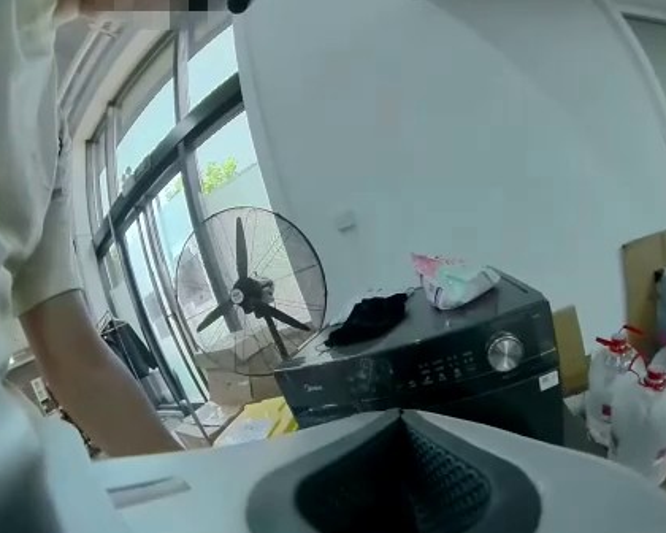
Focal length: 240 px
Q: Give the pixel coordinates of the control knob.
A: (505, 352)
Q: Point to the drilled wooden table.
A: The camera can't see the drilled wooden table from here.
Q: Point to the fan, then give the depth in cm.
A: (251, 286), 107.6 centimetres
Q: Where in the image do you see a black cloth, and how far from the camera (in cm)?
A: (371, 318), 57.4 centimetres
